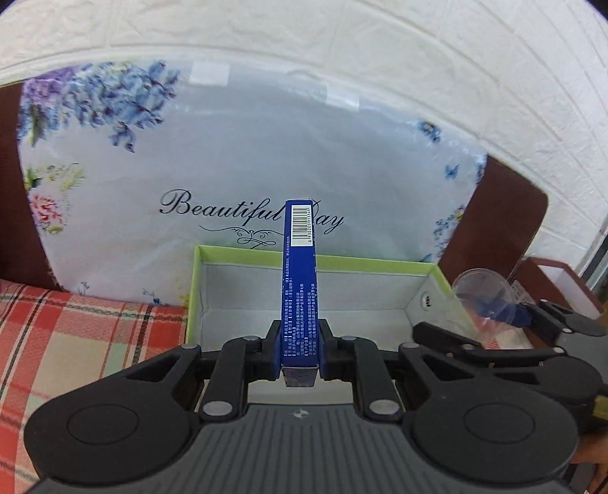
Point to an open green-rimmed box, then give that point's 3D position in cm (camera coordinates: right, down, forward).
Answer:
[380, 263], at (8.9, 0.7, 30.6)

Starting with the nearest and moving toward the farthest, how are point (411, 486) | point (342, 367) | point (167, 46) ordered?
point (411, 486), point (342, 367), point (167, 46)

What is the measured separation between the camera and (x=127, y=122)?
17.5 cm

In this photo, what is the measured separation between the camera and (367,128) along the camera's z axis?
22.0 cm

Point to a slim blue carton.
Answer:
(298, 288)

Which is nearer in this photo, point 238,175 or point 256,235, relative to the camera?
point 238,175

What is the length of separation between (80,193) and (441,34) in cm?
37.5

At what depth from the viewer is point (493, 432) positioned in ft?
0.14

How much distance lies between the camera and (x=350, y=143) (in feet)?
0.74

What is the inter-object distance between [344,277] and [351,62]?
8.65 inches

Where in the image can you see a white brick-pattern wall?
[418,57]

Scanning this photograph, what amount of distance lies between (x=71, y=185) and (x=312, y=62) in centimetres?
24.1

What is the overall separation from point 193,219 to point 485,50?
1.172 ft

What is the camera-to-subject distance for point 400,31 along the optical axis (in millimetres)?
183

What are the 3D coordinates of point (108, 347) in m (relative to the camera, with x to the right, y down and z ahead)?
(-0.197, 0.094, 0.232)

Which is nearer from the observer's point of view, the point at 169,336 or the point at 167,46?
the point at 167,46

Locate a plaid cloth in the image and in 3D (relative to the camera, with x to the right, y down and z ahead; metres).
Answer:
[76,342], at (-0.237, 0.090, 0.221)

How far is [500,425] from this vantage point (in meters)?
0.04

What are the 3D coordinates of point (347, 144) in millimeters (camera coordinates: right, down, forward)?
(41, -97, 227)

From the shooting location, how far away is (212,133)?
0.20 metres

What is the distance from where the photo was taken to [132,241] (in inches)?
9.61
